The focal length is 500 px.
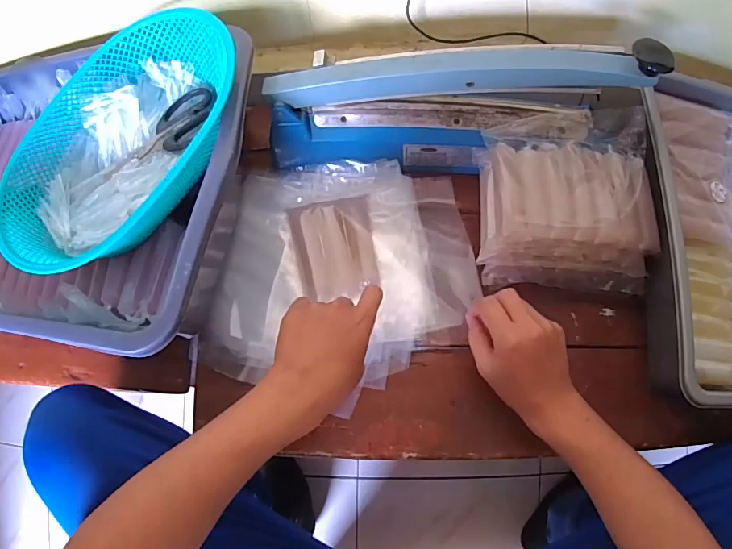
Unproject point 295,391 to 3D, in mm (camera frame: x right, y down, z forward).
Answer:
(-53, 87, 362)

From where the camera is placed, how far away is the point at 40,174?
467 millimetres

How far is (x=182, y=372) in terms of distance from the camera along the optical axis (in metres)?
0.519

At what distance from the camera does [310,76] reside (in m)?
0.480

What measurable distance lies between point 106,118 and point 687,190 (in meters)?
0.654

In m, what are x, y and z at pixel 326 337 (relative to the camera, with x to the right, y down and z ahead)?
(-0.032, 0.051, 0.399)

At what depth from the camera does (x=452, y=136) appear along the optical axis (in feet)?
1.706

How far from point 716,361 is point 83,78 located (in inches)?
30.75

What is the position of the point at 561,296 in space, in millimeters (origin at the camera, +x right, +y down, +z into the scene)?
(219, 20, 527)

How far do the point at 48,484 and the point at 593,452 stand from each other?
0.478m

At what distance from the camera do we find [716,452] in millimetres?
444

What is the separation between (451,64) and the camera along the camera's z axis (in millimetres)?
444

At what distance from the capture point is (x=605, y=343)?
1.668 feet

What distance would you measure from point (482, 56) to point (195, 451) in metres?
0.429

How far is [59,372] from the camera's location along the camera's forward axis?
1.705 feet

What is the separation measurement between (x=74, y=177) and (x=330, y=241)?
31.2cm

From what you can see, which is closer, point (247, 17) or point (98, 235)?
point (98, 235)

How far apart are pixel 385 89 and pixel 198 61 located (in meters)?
0.213

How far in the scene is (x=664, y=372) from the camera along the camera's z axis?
0.471 meters

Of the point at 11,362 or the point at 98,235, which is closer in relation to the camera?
the point at 98,235
